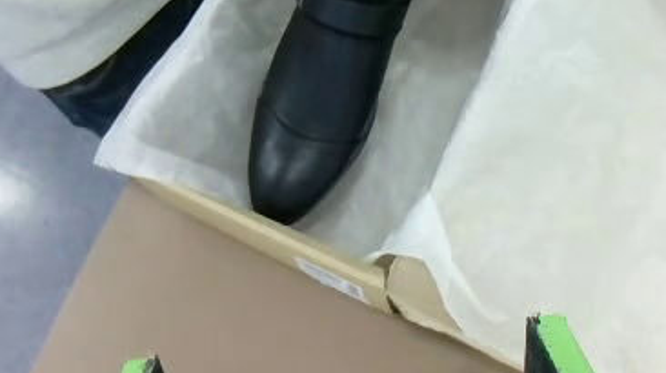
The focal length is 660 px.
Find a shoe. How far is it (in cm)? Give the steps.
Position in the image: (321, 91)
Edge pixels: (287, 27), (387, 63)
Span in pixels = sqrt((387 - 287)^2 + (63 - 27)^2) = 106 px
True span: about 7.5 cm
Distance = focal length * true span / span in pixels = 660 * 7.5 / 106 = 46.7 cm
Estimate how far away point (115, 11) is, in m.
0.71
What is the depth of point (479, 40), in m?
0.58
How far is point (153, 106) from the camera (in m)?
0.46
